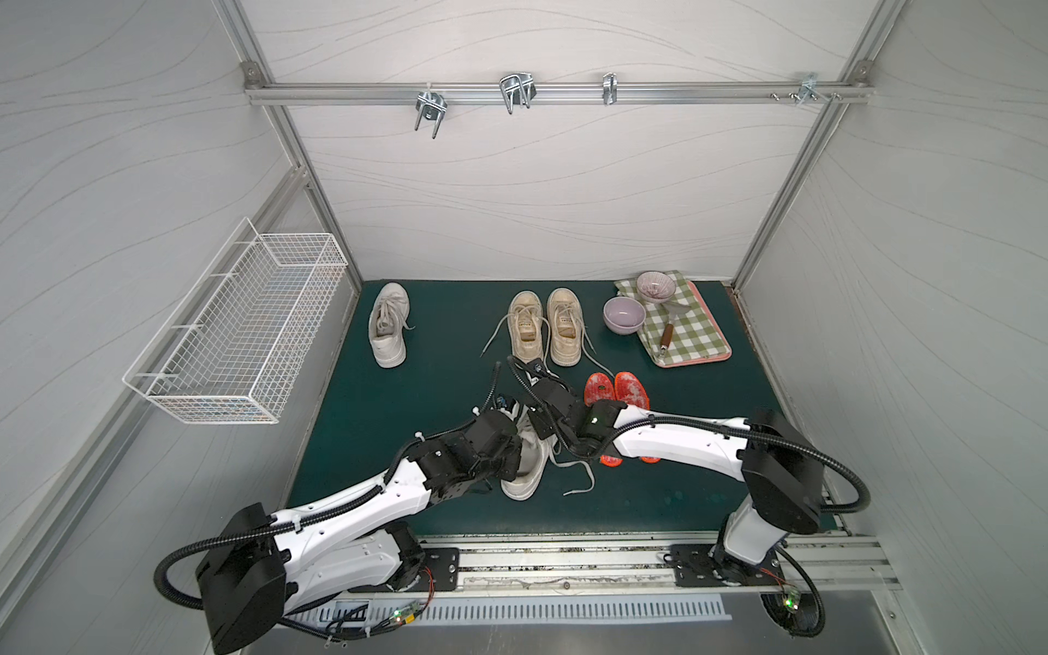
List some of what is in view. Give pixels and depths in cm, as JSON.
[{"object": "white sneaker", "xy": [388, 315], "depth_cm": 103.0}, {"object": "beige sneaker with red insole", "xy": [565, 310], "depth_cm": 107.0}, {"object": "wooden handled metal spatula", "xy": [672, 309], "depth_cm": 117.0}, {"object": "aluminium base rail", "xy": [490, 566], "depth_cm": 76.6}, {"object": "striped small ceramic bowl", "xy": [655, 287], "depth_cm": 120.1}, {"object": "lilac ceramic bowl", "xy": [622, 315], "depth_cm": 112.8}]
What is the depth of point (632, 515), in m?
0.821
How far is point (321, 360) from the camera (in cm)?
105.9
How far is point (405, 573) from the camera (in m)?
0.647
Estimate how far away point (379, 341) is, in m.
0.971
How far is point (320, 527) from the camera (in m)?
0.452
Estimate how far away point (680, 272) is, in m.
1.251
